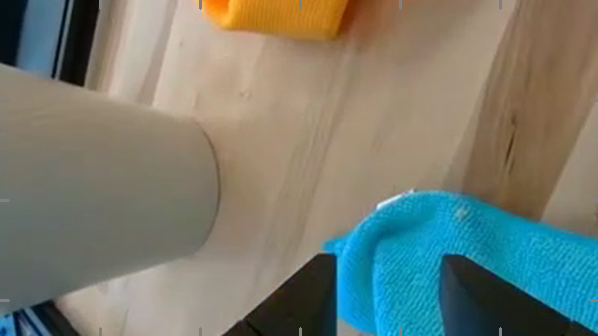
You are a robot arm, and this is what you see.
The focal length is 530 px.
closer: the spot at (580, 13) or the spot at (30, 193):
the spot at (580, 13)
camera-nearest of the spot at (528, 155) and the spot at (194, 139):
the spot at (528, 155)
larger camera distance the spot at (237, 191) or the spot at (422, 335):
the spot at (237, 191)
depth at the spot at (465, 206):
20.1 cm
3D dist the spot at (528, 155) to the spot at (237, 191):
17.0 cm
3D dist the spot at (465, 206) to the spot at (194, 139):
17.7 cm
